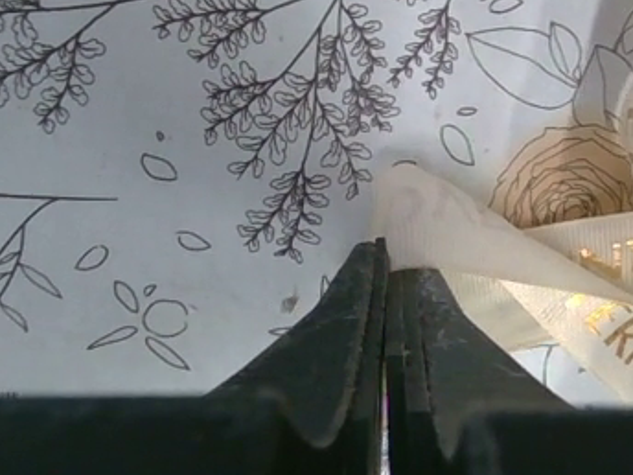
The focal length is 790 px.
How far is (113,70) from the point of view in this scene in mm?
141

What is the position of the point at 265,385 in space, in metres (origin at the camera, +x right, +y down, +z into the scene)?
(-0.005, 0.015, 0.084)

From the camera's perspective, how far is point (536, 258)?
0.15 metres

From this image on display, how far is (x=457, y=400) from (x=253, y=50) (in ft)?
0.28

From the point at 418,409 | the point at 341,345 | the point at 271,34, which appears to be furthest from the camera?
the point at 271,34

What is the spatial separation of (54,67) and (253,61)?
34 mm

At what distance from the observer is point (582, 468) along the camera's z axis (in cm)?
3.1

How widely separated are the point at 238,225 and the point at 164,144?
0.067 feet

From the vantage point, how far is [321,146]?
15.0cm

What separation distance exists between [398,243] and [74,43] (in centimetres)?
6.8

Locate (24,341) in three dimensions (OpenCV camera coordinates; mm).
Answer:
(-53, 19, 154)

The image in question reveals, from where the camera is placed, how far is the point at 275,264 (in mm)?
156

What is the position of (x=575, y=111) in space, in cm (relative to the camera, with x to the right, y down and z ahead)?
(5.2, -2.5, 15.4)

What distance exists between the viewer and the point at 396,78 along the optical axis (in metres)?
0.15

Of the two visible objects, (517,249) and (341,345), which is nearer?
(341,345)

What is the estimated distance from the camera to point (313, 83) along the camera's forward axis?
146 millimetres

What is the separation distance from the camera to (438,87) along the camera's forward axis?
0.15m

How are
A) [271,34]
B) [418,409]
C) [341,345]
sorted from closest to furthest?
[418,409], [341,345], [271,34]

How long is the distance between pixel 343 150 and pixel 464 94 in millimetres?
26

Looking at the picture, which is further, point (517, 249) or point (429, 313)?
point (517, 249)

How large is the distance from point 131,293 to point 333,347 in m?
0.07

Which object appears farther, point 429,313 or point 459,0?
point 459,0

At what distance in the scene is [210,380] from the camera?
16.2 centimetres
